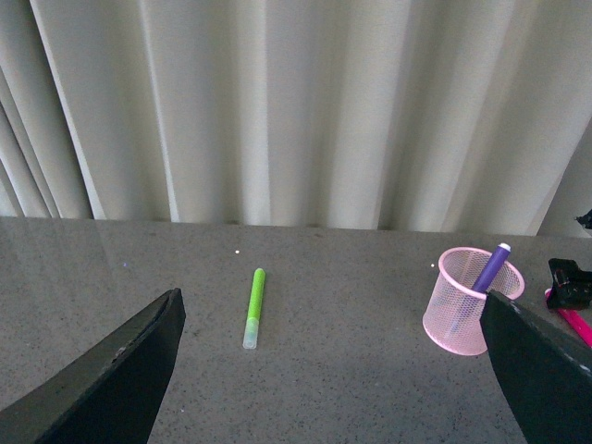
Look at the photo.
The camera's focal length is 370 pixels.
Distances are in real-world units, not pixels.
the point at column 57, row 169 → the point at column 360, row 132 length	0.489 m.
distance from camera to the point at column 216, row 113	0.573 m.
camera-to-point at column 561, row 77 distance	0.527 m.
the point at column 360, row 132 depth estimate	0.563 m.
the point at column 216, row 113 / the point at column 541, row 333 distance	0.561 m.
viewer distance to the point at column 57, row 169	0.594 m.
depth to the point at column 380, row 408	0.367 m.
